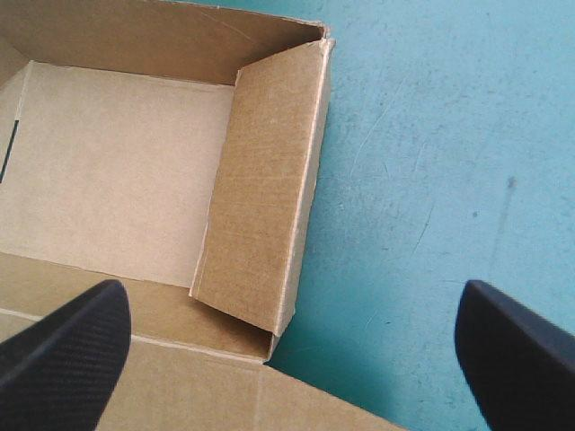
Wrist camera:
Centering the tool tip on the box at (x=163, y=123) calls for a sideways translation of 11 centimeters left.
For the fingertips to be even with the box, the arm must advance 29 centimeters.
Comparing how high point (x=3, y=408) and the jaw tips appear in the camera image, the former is lower.
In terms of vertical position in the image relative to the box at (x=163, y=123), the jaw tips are further down.
